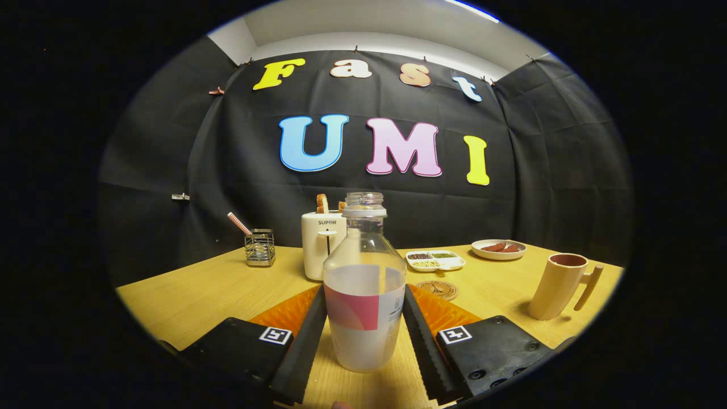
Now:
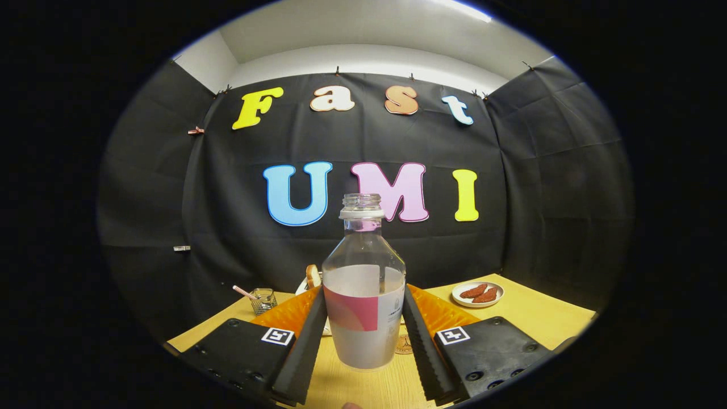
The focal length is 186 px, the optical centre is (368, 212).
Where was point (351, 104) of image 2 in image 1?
[368, 74]
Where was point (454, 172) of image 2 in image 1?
[465, 137]
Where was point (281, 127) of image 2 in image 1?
[302, 87]
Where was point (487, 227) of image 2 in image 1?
[497, 195]
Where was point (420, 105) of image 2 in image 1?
[432, 80]
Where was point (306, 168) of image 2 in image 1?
[323, 119]
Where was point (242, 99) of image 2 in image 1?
[265, 67]
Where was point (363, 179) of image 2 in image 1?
[378, 131]
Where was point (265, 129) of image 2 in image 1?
[286, 89]
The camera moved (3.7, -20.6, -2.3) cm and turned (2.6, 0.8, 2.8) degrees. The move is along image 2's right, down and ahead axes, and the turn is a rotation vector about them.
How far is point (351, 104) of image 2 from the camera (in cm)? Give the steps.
Same point in image 1: (368, 74)
Lens distortion: too large to triangulate
Depth ≈ 82.4 cm
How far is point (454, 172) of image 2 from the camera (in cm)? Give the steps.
Same point in image 1: (465, 137)
Lens distortion: too large to triangulate
Depth ≈ 88.1 cm
